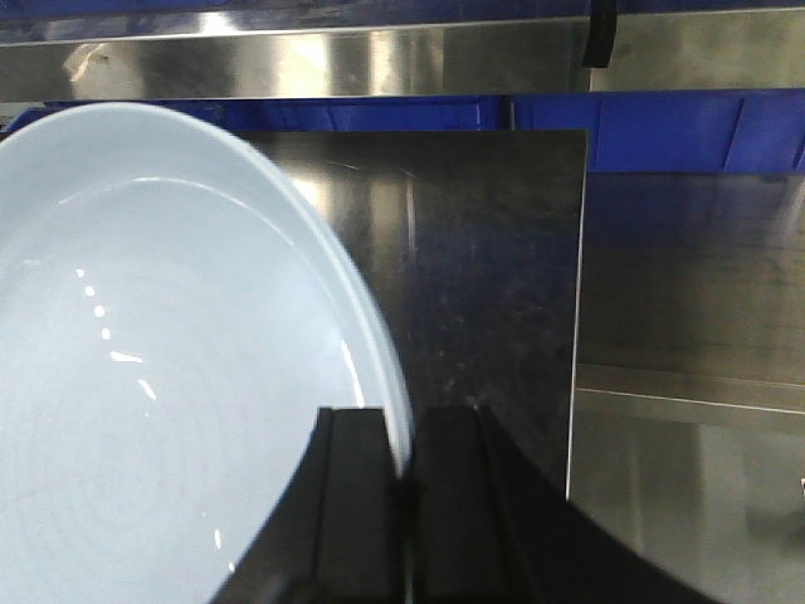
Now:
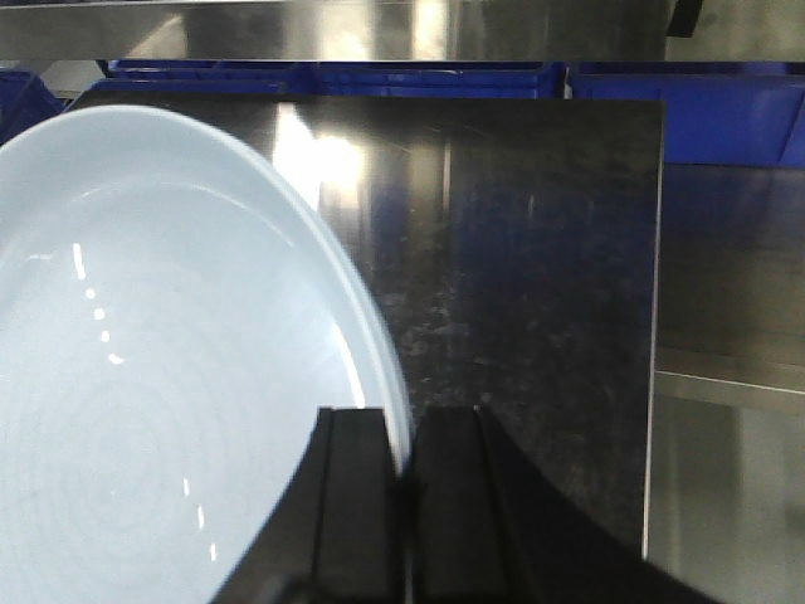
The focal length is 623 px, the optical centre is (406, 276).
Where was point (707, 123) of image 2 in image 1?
[651, 133]
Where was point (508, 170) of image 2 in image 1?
[429, 209]
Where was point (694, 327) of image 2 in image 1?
[644, 343]
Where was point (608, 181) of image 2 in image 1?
[530, 219]
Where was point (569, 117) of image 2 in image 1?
[492, 149]
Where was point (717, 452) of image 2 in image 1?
[678, 460]
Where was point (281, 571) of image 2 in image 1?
on the gripper
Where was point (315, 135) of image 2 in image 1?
hidden
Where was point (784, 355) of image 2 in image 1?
[733, 369]
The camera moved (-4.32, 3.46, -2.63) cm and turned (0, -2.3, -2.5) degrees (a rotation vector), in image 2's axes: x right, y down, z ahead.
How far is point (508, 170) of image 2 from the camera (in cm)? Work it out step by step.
Match in image 1: (429, 209)
Lens distortion: small
Without the rotation = (429, 209) rotated by (0, 2.3, 2.5) degrees = (457, 210)
Disparity in x = 457 - 508 = -51 px
Pixels from centre = 457 - 406 = 51 px
Depth = (focal length · move right - pixels from centre · move ahead) / disparity = (623 · (-4.32) - 51 · (-2.63)) / (-51) = (-2691.36 - (-134.13)) / (-51) = -2557.23 / (-51) = 50.1 cm
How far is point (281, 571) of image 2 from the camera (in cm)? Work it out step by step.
Match in image 1: it moves with the camera, so can't triangulate
Depth by eye ≈ 7.3 cm
